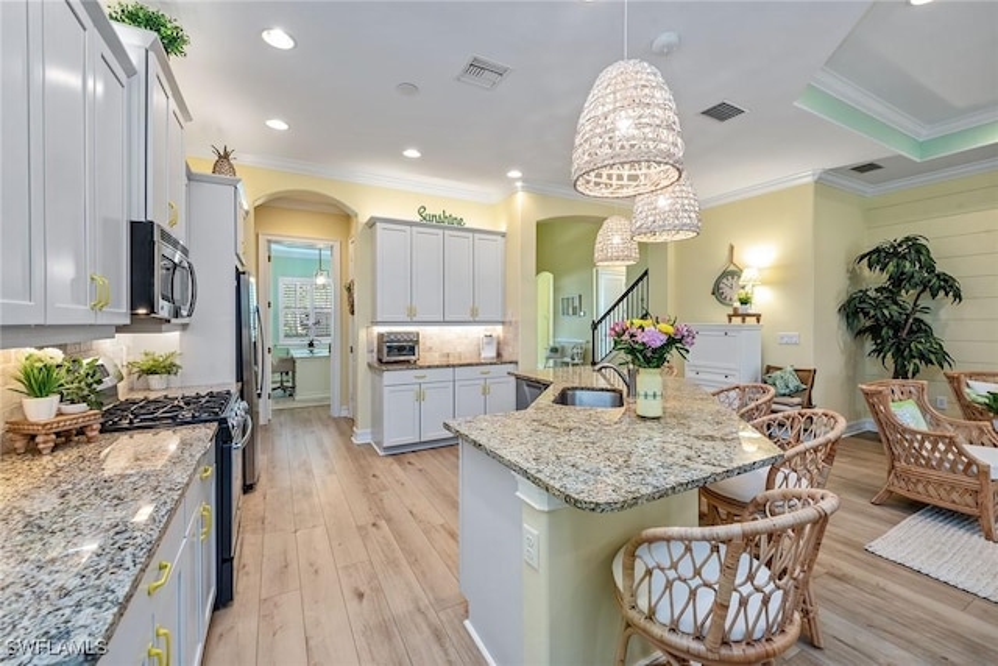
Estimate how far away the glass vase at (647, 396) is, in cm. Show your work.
Edge pixels: (649, 368), (649, 418)
Physical size ≈ 24.3 cm
Apparent size = 418 − 368 = 50 px
Focal length ≈ 420 px
Depth = focal length × physical size ÷ apparent size = 420 × 24.3 ÷ 50 = 204.1 cm
